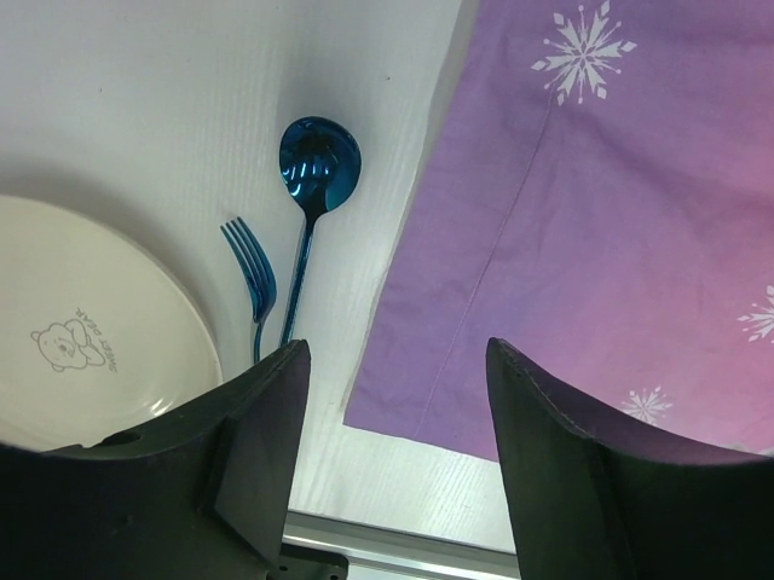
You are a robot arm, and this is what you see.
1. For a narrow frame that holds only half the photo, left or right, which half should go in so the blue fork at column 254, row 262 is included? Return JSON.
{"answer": "left"}
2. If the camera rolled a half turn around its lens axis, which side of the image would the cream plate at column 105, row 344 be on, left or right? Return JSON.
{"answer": "right"}
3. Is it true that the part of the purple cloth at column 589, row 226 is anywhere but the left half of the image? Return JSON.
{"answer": "yes"}
